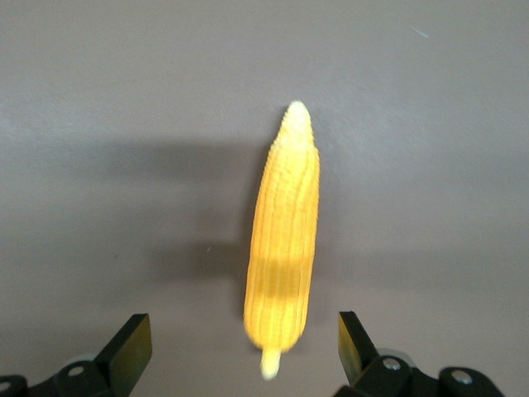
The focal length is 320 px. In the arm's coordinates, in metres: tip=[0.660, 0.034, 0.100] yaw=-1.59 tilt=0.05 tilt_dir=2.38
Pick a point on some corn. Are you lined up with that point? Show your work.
Corn: pixel (285, 219)
Spot straight below the gripper: (252, 273)
Offset right in the picture ≈ 0.022 m
Offset up in the picture ≈ 0.038 m
Picture right, in the arm's axes = (cos(yaw), sin(yaw)) = (cos(-1.59), sin(-1.59)) = (-0.019, -1.000)
Picture up, in the arm's axes = (-sin(yaw), cos(yaw)) = (1.000, -0.019)
Move = offset right × picture right + offset up × picture up = 0.022 × (-0.019, -1.000) + 0.038 × (1.000, -0.019) = (0.038, -0.023) m
Goal = tip + move = (0.660, 0.034) + (0.038, -0.023) = (0.698, 0.011) m
Length of the move = √(0.038² + (-0.023)²) = 0.044 m
Lined up (within 0.02 m)? 0.044 ≥ 0.02, so no
